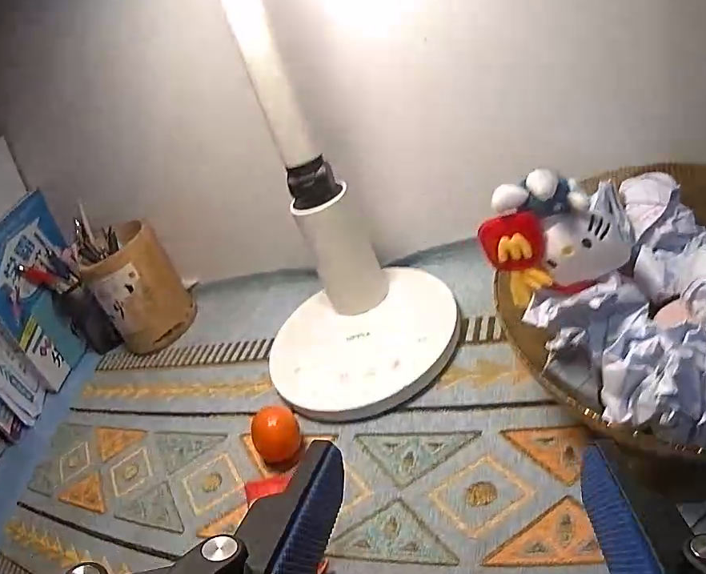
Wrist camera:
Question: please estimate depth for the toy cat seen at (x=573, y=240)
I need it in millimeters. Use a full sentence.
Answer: Measured from the camera, the toy cat seen at (x=573, y=240) is 266 millimeters away.

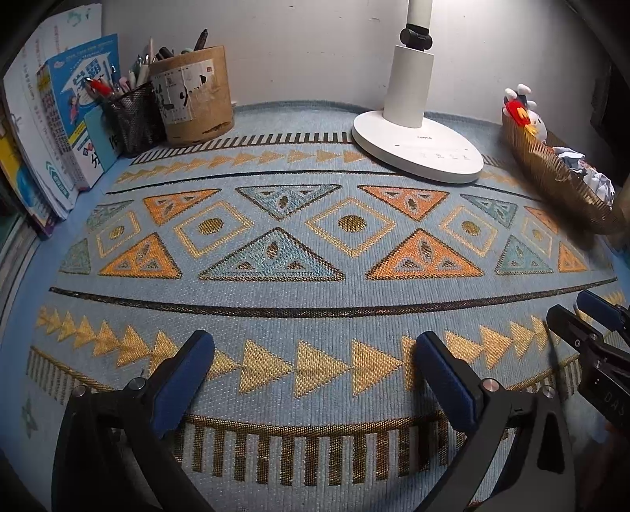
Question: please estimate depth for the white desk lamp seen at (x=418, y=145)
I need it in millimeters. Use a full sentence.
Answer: Measured from the camera, the white desk lamp seen at (x=418, y=145) is 209 millimeters away.

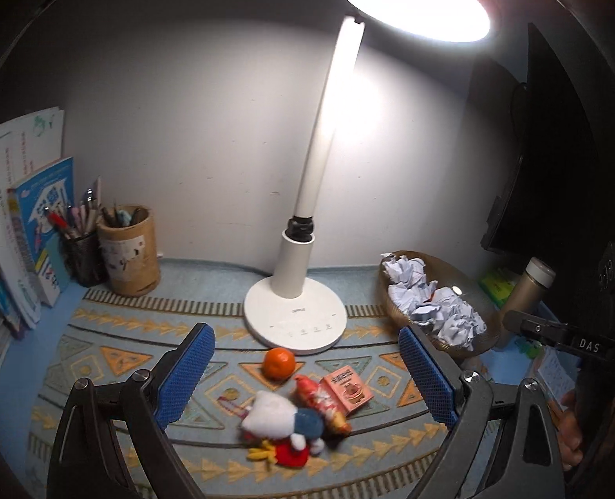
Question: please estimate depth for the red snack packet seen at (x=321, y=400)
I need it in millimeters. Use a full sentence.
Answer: Measured from the camera, the red snack packet seen at (x=321, y=400) is 209 millimeters away.

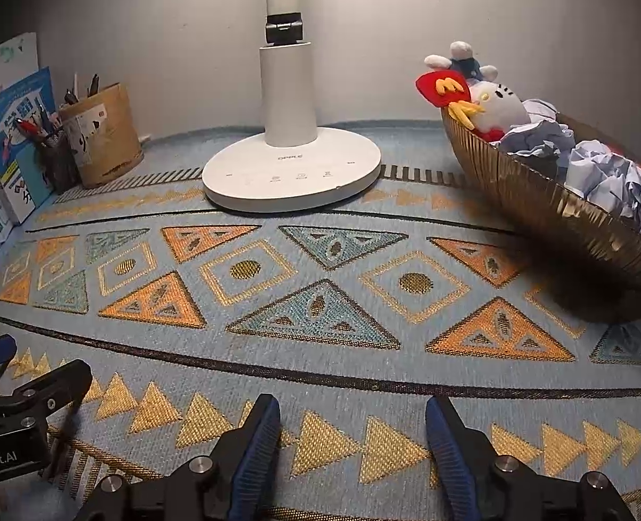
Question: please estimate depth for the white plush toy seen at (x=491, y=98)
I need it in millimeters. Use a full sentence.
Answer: Measured from the camera, the white plush toy seen at (x=491, y=98) is 193 millimeters away.

